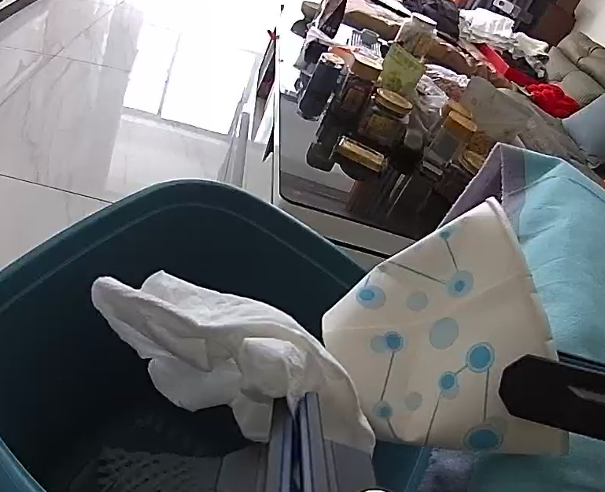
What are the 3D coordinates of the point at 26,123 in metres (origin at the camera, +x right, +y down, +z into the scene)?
(-0.835, -0.387, 1.271)

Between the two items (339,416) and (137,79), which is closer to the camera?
(339,416)

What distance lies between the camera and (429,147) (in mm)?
967

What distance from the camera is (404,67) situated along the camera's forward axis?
105.4 centimetres

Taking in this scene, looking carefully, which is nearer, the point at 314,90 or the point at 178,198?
the point at 178,198

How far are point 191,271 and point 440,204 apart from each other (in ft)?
2.564

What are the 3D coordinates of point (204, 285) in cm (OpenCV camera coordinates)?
(-5.6, 2.2, 27.0)

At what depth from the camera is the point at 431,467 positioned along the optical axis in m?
0.165

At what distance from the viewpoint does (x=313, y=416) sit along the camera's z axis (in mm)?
105

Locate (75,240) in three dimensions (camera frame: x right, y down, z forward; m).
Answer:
(-0.100, -0.004, 0.198)

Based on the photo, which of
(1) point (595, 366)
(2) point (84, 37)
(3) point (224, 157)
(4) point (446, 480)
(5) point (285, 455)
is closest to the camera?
(5) point (285, 455)

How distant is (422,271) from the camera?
15.9 cm

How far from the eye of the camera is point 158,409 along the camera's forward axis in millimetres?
315

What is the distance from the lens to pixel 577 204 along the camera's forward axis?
0.315 m

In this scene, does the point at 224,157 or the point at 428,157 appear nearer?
the point at 428,157

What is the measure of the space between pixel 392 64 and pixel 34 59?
4.465 feet

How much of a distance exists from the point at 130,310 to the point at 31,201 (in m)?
1.137

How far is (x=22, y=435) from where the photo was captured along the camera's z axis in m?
0.199

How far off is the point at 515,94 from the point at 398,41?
0.772m

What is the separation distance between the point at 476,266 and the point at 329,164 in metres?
0.780

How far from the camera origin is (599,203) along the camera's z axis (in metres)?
0.339

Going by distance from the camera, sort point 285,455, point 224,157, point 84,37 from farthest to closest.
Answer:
point 84,37, point 224,157, point 285,455

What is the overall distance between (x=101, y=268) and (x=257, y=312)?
118mm
